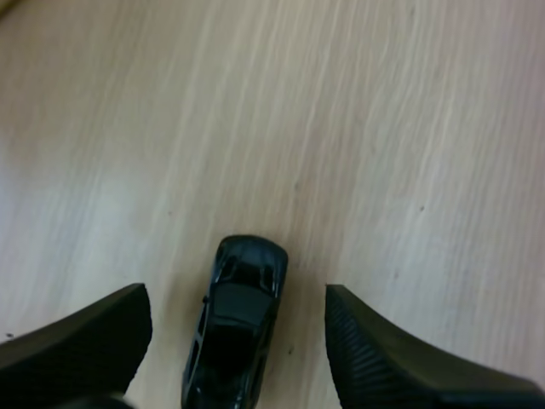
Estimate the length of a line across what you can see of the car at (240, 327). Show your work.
Physical size: about 2.6 cm
Endpoints: (200, 318), (271, 334)
Size in the image = sqrt((271 - 200)^2 + (334 - 318)^2) = 73 px
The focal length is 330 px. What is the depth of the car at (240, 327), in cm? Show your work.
Distance from the camera = focal length * physical size / size in the image = 330 * 2.6 / 73 = 11.8 cm
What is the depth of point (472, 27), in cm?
14.2
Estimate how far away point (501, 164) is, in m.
0.137
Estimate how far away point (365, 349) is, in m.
0.078
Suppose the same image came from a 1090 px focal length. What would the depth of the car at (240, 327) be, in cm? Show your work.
Distance from the camera = focal length * physical size / size in the image = 1090 * 2.6 / 73 = 38.8 cm
